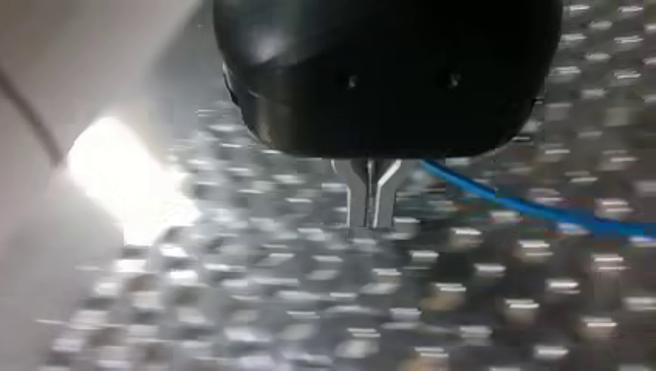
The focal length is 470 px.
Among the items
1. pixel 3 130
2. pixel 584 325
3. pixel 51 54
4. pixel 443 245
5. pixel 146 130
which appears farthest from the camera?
pixel 51 54

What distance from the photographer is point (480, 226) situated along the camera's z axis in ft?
0.506

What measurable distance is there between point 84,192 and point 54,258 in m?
0.032

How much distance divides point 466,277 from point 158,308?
0.102m

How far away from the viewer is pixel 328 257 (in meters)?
0.158

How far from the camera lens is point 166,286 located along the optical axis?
164 mm

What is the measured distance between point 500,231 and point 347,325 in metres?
0.058

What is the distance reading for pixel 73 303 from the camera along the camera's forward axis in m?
0.167

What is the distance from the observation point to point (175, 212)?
0.183 meters

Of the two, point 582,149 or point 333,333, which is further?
point 582,149

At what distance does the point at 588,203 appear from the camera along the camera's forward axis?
0.152 meters

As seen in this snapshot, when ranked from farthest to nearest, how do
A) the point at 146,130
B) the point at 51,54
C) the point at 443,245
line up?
the point at 51,54, the point at 146,130, the point at 443,245

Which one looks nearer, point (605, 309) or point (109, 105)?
point (605, 309)

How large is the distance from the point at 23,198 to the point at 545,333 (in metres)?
0.210

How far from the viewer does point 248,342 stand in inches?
5.75

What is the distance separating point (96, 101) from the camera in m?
0.236

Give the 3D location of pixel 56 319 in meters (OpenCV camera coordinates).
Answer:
(-0.097, 0.042, 0.165)

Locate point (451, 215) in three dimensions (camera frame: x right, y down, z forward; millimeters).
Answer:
(40, 5, 159)

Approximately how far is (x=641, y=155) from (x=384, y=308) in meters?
0.101

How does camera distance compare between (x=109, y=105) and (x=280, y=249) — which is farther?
(x=109, y=105)

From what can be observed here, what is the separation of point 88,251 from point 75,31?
0.169 m

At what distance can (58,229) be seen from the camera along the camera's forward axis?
19.0cm

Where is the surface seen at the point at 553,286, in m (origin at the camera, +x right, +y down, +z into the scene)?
(0.064, 0.025, 0.139)
